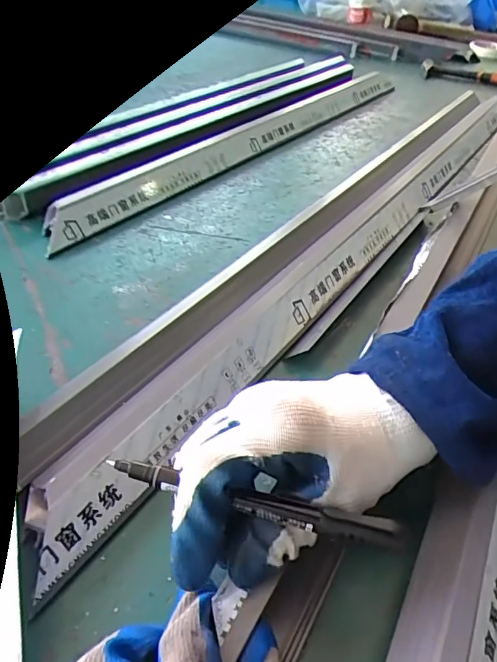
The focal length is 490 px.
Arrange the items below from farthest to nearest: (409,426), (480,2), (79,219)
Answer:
(480,2)
(79,219)
(409,426)

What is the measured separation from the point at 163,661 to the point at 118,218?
0.394m

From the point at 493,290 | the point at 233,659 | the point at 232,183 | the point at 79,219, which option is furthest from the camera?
the point at 232,183

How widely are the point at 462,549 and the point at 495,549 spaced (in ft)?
0.067

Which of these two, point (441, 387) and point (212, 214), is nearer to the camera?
point (441, 387)

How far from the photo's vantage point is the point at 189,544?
19.7 centimetres

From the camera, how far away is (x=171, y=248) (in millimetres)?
467

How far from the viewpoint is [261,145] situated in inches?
25.23

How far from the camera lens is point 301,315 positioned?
0.391 metres

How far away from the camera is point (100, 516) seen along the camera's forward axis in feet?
0.846

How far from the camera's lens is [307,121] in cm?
73.2

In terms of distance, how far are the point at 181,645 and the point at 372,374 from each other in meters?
0.143

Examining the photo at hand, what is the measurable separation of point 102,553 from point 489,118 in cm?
82.7

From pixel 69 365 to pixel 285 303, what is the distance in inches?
6.46

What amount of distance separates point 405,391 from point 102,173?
0.398 metres

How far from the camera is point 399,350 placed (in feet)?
0.828

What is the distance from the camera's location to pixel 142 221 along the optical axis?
0.497m

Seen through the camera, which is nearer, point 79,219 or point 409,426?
point 409,426

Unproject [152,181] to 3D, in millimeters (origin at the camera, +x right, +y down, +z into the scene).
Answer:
(-100, -156, 516)

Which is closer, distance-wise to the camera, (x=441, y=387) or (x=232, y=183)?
(x=441, y=387)

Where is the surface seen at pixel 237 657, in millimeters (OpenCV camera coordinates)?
(-4, 133, 202)

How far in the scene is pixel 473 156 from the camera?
70.3 cm

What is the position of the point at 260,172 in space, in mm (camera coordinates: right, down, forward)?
(15, -193, 602)
